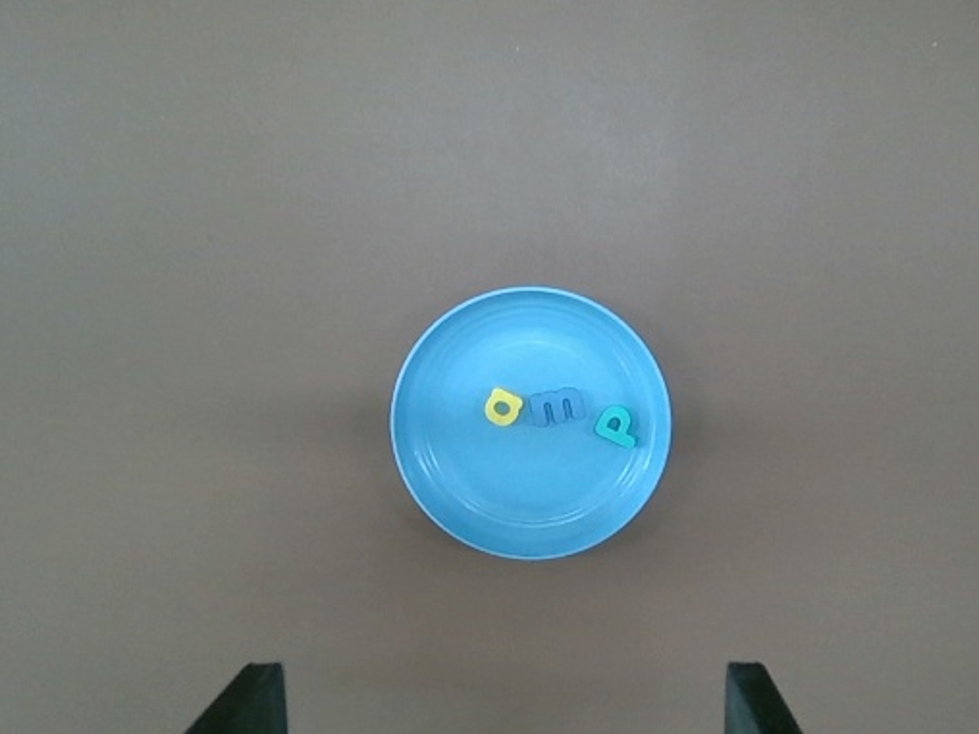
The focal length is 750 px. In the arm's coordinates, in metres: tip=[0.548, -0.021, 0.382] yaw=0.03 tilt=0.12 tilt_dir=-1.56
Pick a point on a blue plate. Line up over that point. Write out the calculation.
Blue plate: at (436, 486)
Where the gripper would land: (542, 373)
Offset right in the picture ≈ -0.077 m
Offset up in the picture ≈ -0.080 m
Picture right, in the arm's axes = (cos(yaw), sin(yaw)) = (cos(0.03), sin(0.03)) = (1.000, 0.030)
Picture up, in the arm's axes = (-sin(yaw), cos(yaw)) = (-0.030, 1.000)
Move = offset right · picture right + offset up · picture up = -0.077 · (1.000, 0.030) + (-0.080) · (-0.030, 1.000) = (-0.075, -0.082) m
Target = tip + move = (0.548, -0.021) + (-0.075, -0.082) = (0.473, -0.103) m
Distance to move = √((-0.075)² + (-0.082)²) = 0.111 m
Lined up to begin with (within 0.02 m)? 0.111 ≥ 0.02, so no
